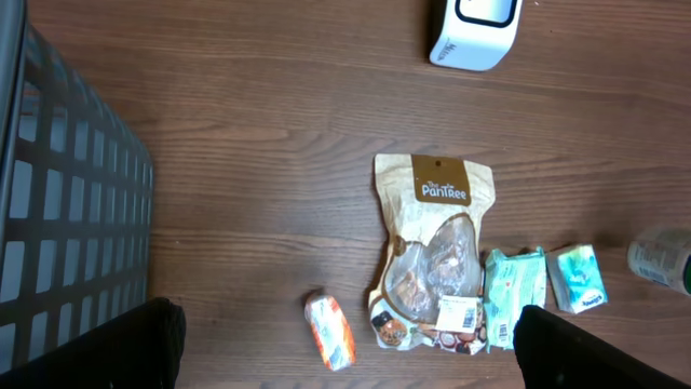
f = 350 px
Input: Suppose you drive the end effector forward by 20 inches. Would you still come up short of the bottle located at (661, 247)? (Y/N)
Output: N
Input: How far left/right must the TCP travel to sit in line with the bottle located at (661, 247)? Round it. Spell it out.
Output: thirteen inches right
